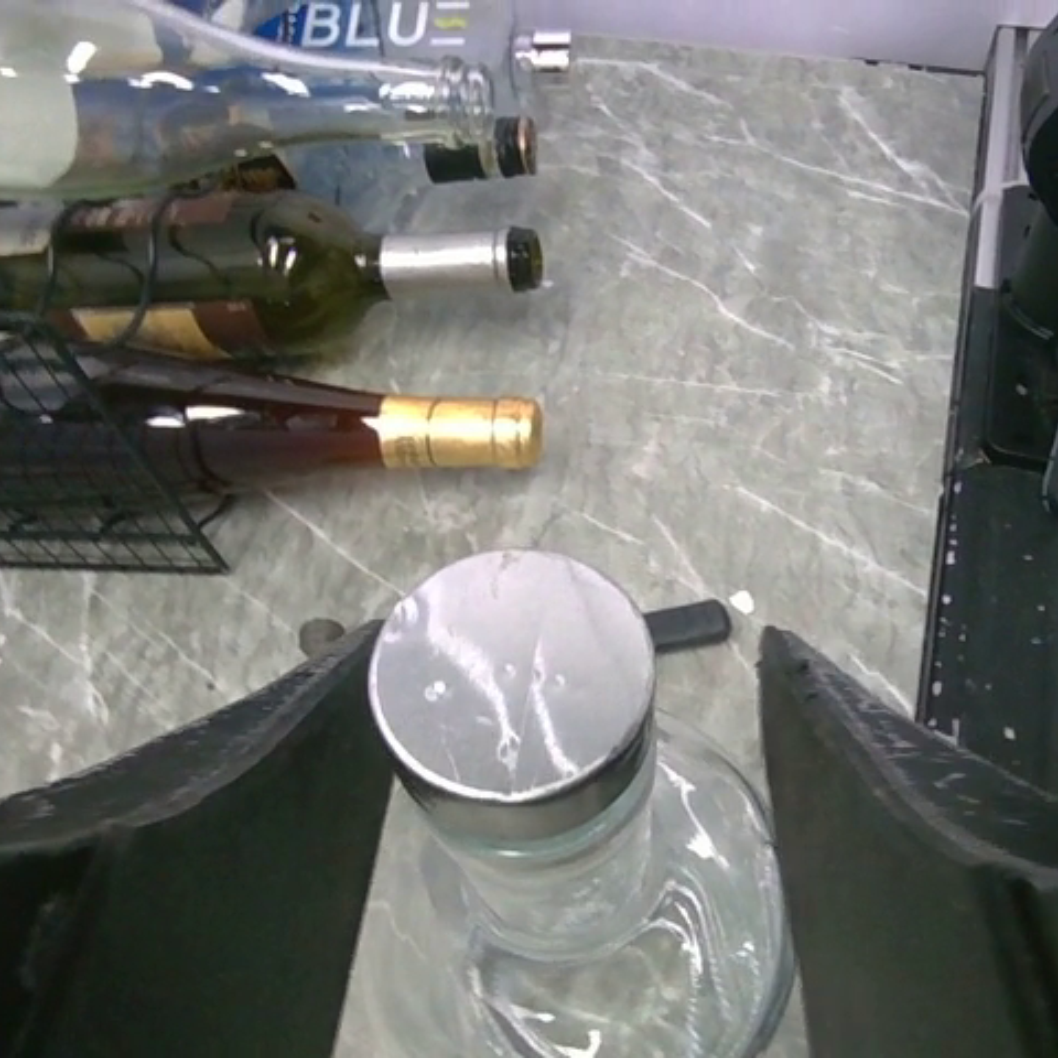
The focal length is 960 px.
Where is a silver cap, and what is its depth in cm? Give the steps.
Position in the image: (510, 660)
Edge pixels: (511, 552), (511, 840)
Span in the image = 840 - 552 = 288 px
True span: about 3.3 cm
Depth = focal length * true span / span in the image = 960 * 3.3 / 288 = 11.0 cm
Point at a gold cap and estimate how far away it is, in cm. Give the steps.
Position in the image: (439, 430)
Edge pixels: (378, 433), (541, 433)
Span in the image = 541 - 378 = 163 px
True span: about 6.5 cm
Depth = focal length * true span / span in the image = 960 * 6.5 / 163 = 38.3 cm
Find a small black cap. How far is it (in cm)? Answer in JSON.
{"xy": [523, 241], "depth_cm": 41.9}
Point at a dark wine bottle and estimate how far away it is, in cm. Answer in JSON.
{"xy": [270, 276], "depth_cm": 41.9}
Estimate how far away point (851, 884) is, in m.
0.086
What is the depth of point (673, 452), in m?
0.436
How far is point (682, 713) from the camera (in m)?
0.361
